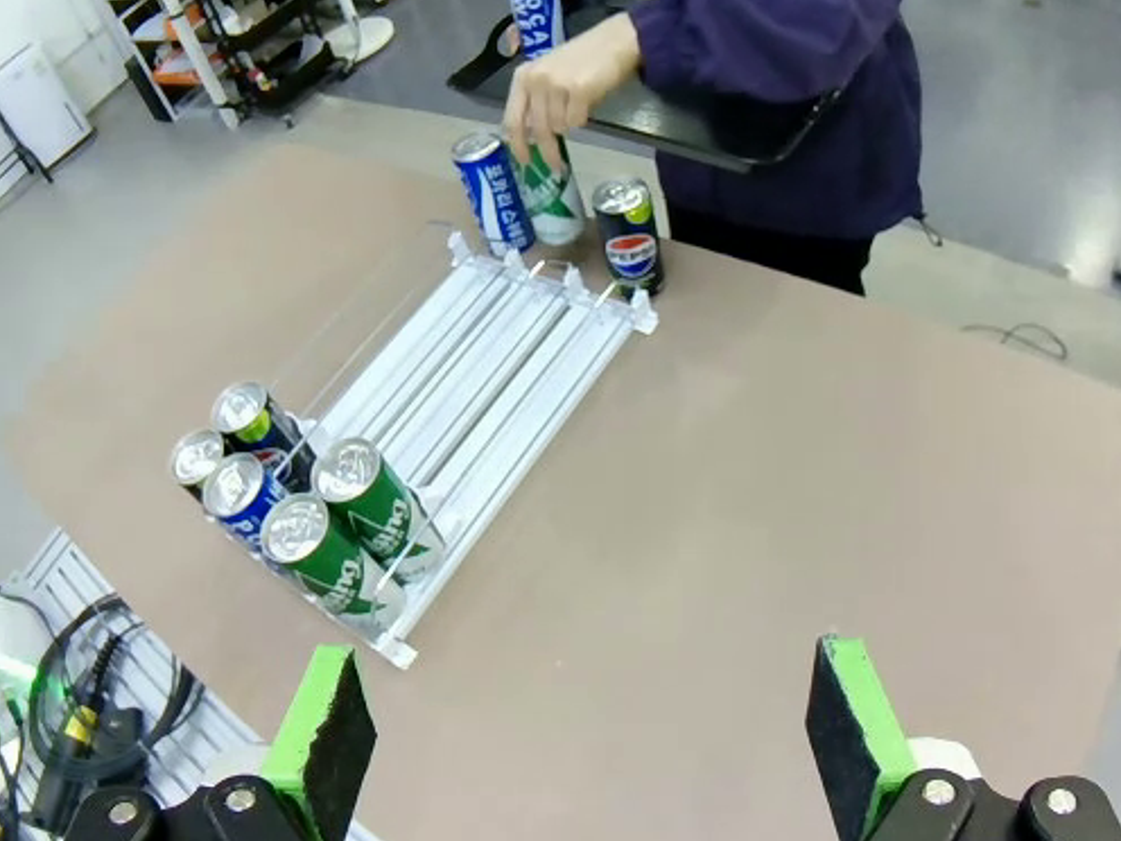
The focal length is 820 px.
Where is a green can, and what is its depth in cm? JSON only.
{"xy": [367, 493], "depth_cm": 52.9}
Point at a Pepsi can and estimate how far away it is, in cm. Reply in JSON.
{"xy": [622, 200], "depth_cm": 69.2}
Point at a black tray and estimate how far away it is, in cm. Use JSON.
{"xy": [733, 132], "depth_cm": 65.8}
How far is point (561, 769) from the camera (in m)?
0.529
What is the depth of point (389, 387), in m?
0.761
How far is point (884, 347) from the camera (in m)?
0.686
